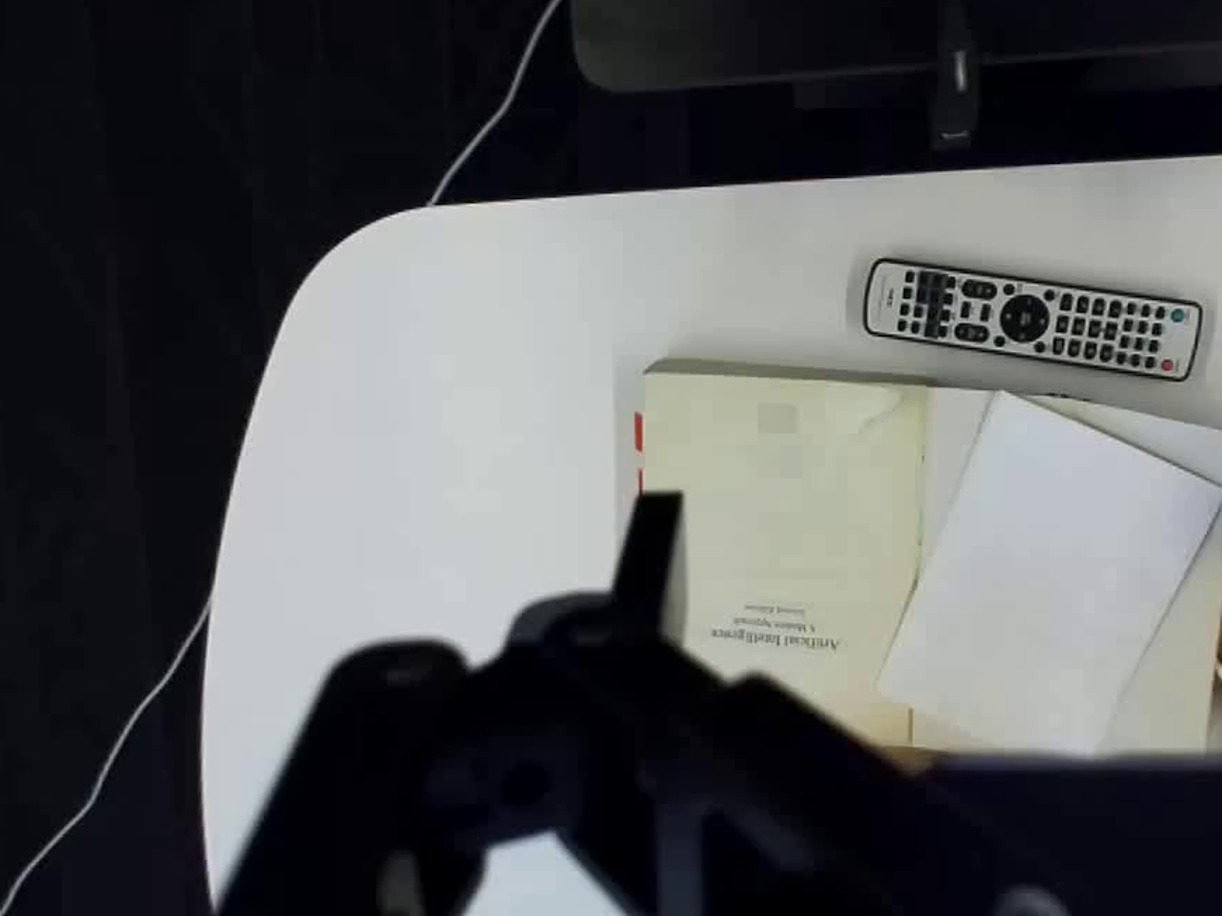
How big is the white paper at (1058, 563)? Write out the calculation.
True size ~ 21.1 cm
Edges: (981, 740), (1112, 439)
Size in pixels = sqrt((1112 - 981)**2 + (740 - 439)**2) = 328 px
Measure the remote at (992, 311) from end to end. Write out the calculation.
True size ~ 20.6 cm
Edges: (866, 292), (1196, 343)
Size in pixels = sqrt((1196 - 866)**2 + (343 - 292)**2) = 334 px
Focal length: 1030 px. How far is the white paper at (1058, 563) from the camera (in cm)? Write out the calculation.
Depth = focal length * true size / size in pixels = 1030 * 21.1 / 328 = 66.3 cm
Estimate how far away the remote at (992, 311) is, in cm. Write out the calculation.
Depth = focal length * true size / size in pixels = 1030 * 20.6 / 334 = 63.5 cm
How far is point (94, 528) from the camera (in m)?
1.911
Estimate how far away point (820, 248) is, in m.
0.679
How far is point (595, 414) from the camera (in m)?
0.725
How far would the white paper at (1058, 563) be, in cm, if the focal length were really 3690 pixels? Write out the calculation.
Depth = focal length * true size / size in pixels = 3690 * 21.1 / 328 = 237.4 cm
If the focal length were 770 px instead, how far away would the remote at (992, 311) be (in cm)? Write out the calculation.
Depth = focal length * true size / size in pixels = 770 * 20.6 / 334 = 47.5 cm
